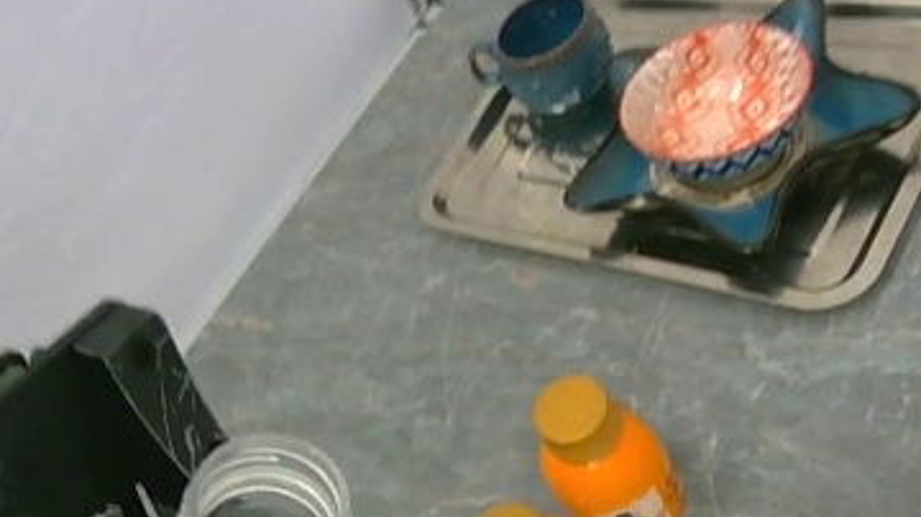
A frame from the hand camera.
### Judging by the image, how wide do you think the blue cup at (546,57) is?
approximately 0.083 m

### Find the distance between the red patterned bowl at (715,103) and the camera.
approximately 0.674 m

### depth from camera for the blue cup at (546,57)
approximately 0.728 m

